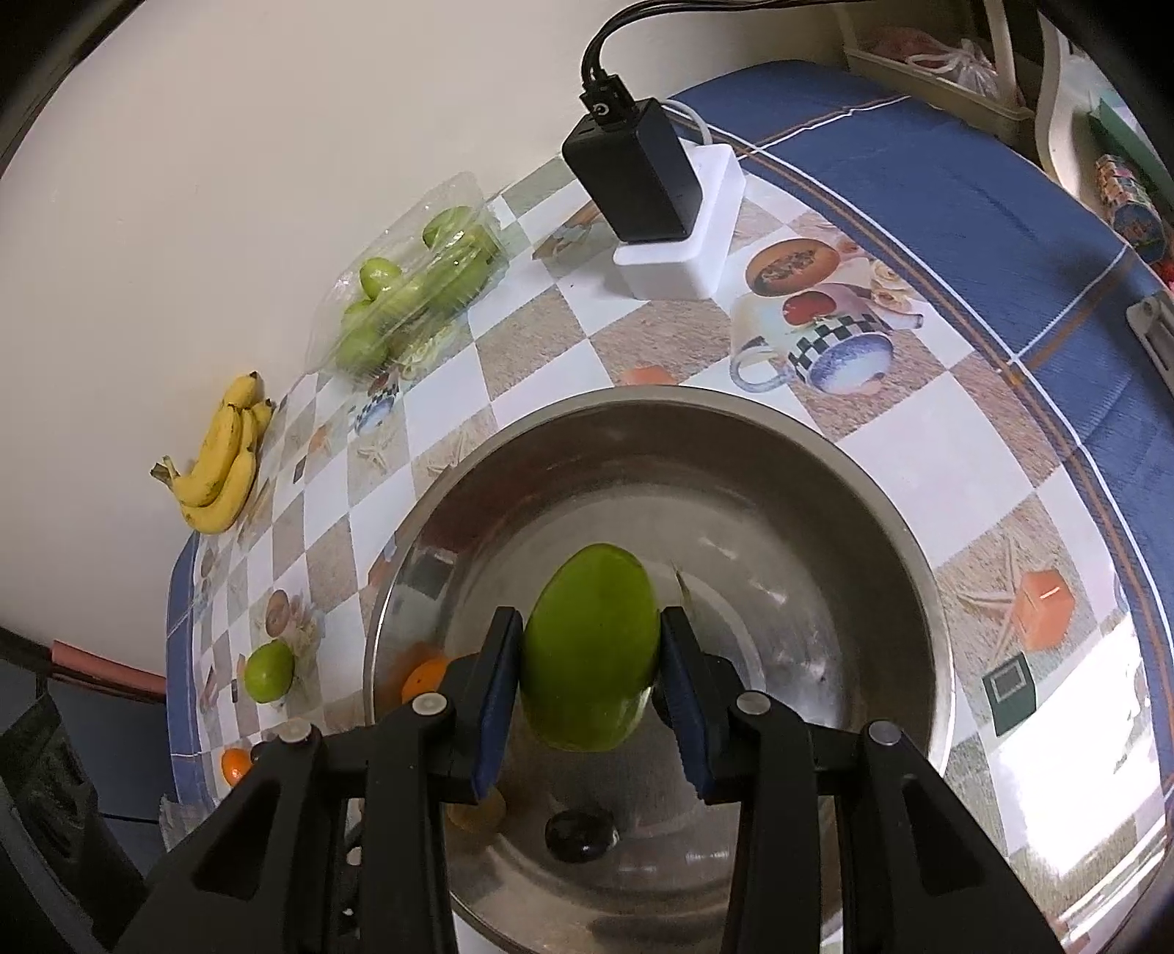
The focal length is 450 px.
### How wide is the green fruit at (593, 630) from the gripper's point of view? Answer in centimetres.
3.3 centimetres

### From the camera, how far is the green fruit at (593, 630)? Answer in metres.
0.101 metres

